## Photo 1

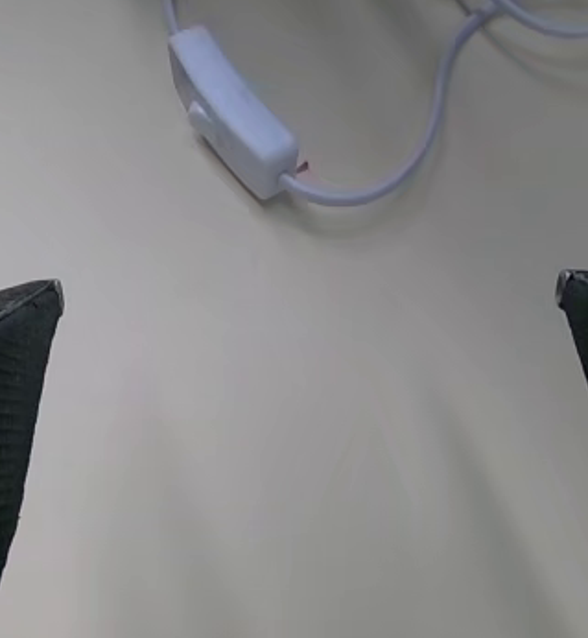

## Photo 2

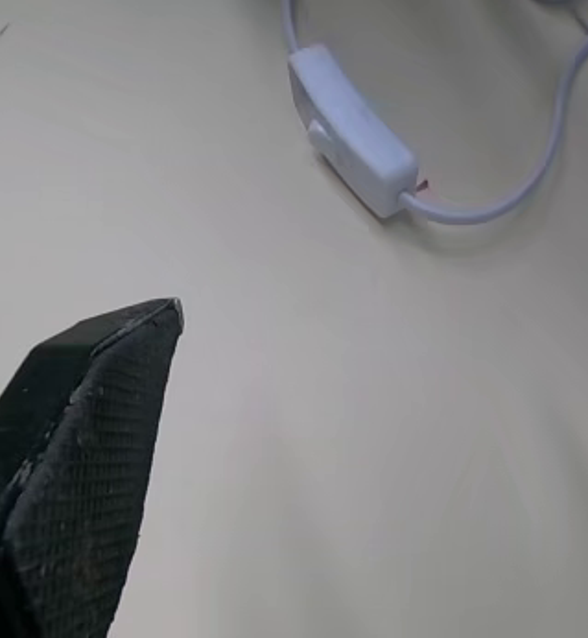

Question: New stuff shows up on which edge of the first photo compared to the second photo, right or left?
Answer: right

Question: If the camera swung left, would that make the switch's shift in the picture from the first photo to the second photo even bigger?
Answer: yes

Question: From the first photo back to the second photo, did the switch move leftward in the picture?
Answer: no

